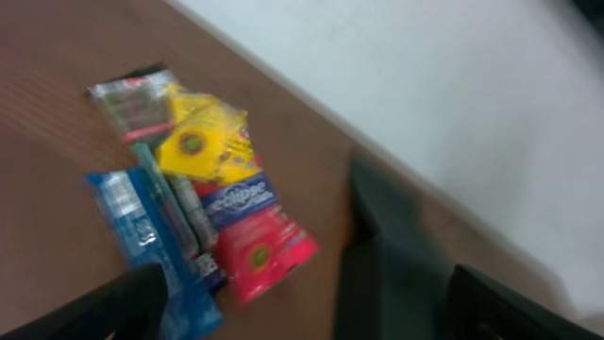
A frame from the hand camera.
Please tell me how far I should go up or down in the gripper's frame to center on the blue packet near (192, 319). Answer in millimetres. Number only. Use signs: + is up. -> -158
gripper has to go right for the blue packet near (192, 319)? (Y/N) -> N.
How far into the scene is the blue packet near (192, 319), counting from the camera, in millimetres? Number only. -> 261
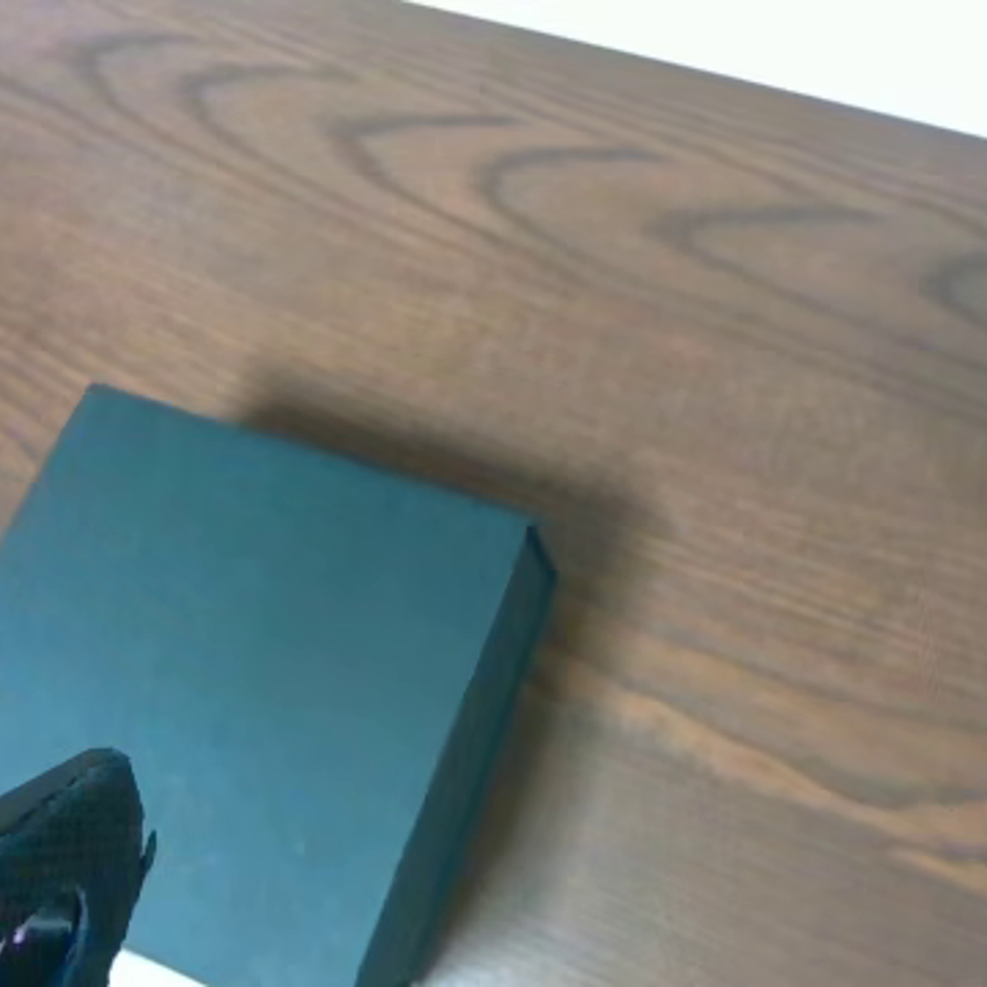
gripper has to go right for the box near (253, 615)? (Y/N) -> N.
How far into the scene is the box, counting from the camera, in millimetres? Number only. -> 324
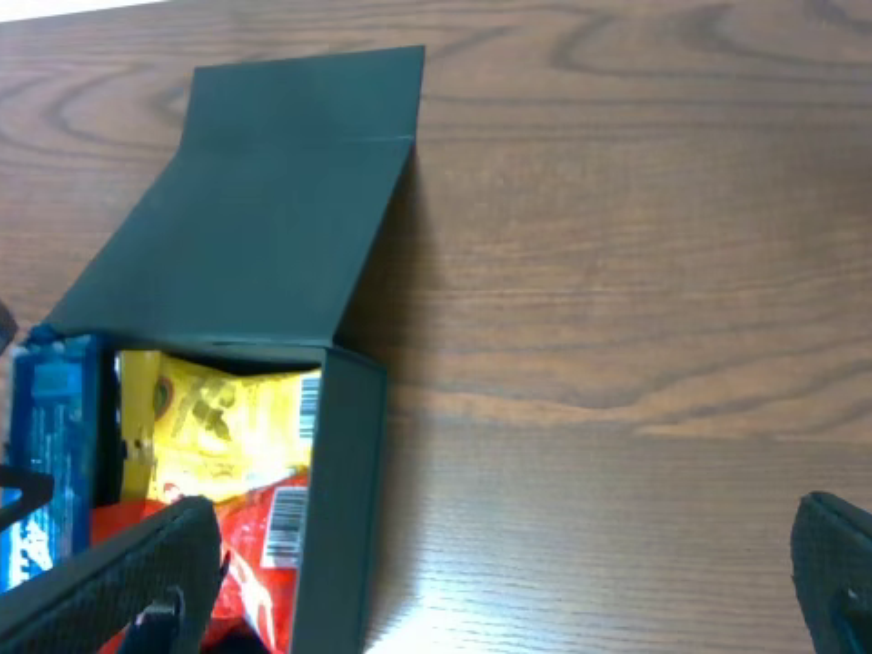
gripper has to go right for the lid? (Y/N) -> N.
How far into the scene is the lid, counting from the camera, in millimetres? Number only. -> 364
